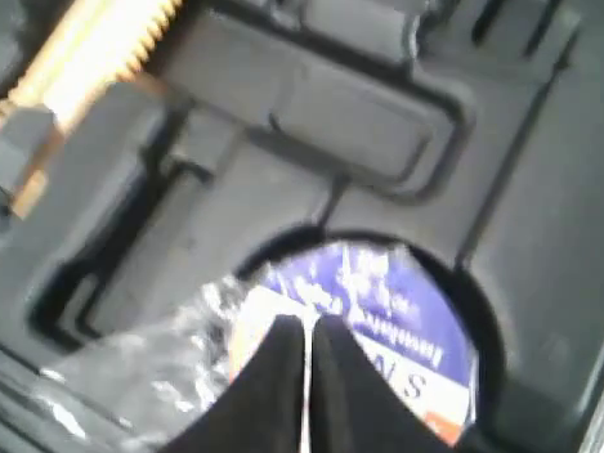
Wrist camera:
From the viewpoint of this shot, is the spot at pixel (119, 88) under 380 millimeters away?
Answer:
yes
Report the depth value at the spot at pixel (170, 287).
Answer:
Around 149 millimeters.
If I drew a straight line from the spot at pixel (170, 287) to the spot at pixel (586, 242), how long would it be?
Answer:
Roughly 94 millimeters in a straight line.
